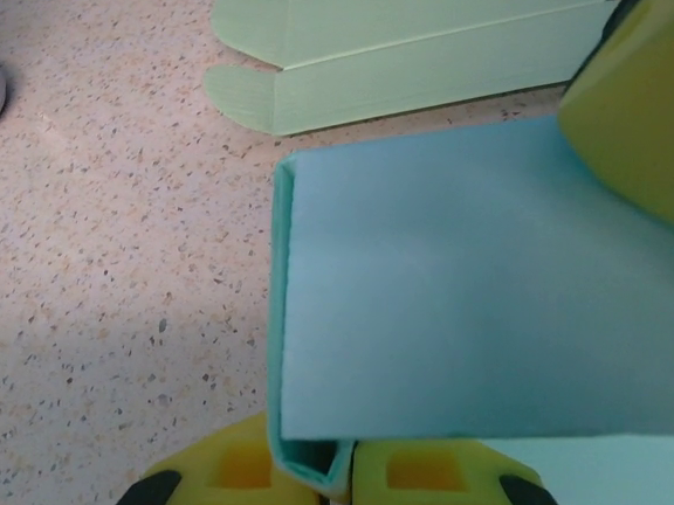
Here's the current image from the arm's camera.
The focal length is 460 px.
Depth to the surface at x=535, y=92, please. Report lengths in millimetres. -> 185 mm.
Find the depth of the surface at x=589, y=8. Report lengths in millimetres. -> 187 mm.
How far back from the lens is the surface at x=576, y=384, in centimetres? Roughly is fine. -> 5 cm.
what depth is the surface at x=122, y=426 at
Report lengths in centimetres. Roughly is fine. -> 16 cm.
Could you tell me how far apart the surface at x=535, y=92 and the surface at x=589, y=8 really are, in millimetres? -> 43 mm.
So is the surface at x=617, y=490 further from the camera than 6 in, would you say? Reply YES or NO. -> NO.
